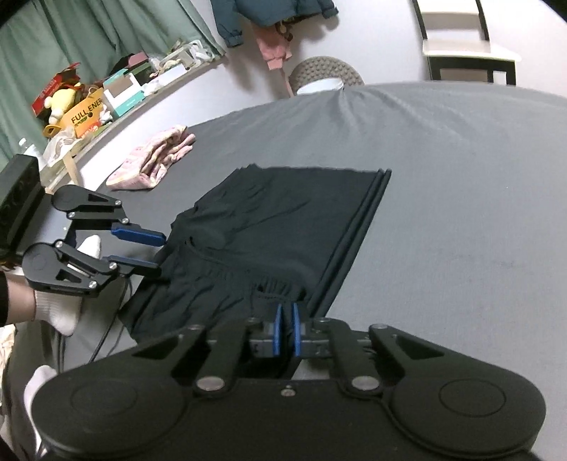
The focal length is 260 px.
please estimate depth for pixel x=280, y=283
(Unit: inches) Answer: 7.2
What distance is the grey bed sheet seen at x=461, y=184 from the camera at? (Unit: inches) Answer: 7.3
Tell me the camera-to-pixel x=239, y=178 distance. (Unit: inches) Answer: 12.5
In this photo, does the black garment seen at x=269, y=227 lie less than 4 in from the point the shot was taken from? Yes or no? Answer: No
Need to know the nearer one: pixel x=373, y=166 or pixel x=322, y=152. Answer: pixel x=373, y=166
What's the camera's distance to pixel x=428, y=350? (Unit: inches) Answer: 2.7
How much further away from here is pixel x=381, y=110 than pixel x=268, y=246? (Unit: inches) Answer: 3.8
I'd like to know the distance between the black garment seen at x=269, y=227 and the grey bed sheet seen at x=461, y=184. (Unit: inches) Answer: 6.9
